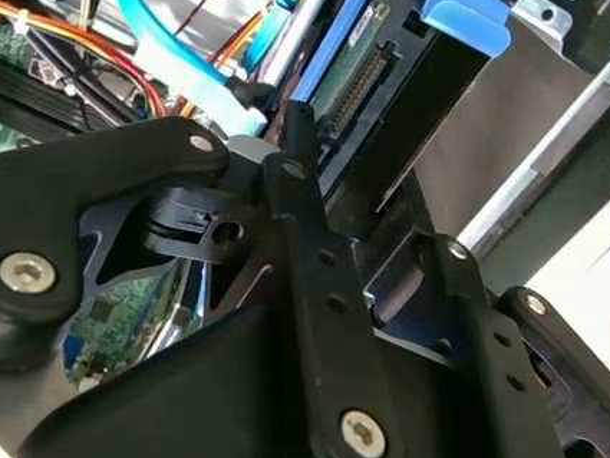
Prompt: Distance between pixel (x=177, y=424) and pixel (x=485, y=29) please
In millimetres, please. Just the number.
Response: 100

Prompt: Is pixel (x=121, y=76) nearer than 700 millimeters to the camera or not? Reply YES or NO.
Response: YES.

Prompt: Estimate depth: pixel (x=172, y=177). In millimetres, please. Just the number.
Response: 100

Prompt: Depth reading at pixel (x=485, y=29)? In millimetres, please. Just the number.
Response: 120

